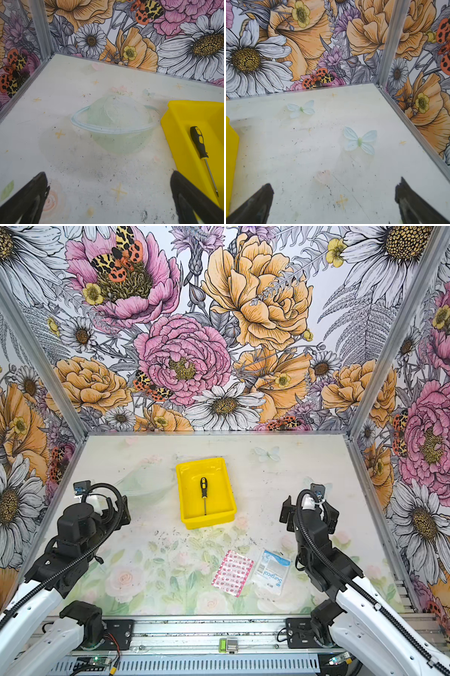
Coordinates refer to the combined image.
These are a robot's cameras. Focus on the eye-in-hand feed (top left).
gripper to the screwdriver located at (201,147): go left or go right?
right
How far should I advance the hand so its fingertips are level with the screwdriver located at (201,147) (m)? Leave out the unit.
0.181
